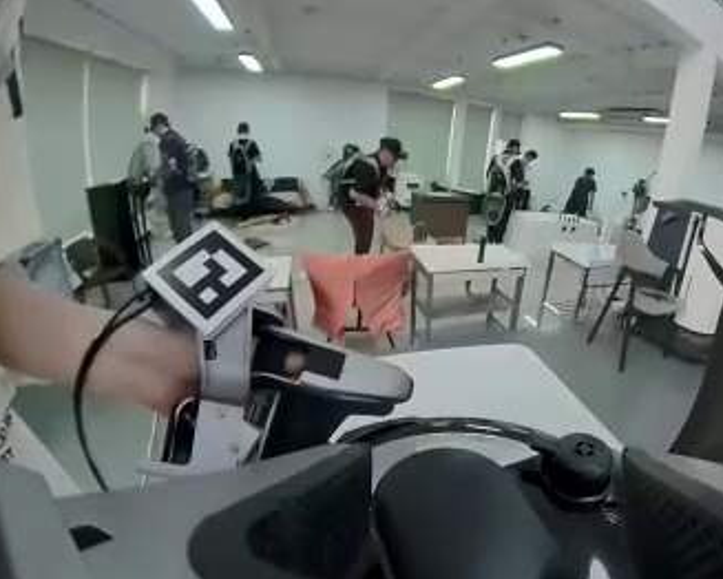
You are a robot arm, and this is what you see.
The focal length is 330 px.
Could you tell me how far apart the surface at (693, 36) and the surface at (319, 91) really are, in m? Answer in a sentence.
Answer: The 3D distance between the surface at (693, 36) and the surface at (319, 91) comes to 5.57 meters.
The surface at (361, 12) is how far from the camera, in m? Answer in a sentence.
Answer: Measured from the camera, the surface at (361, 12) is 3.15 meters away.
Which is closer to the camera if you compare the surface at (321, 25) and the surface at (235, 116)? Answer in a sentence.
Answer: Looking at the surface at (321, 25) and the surface at (235, 116), what sits nearer the lens is the surface at (321, 25).
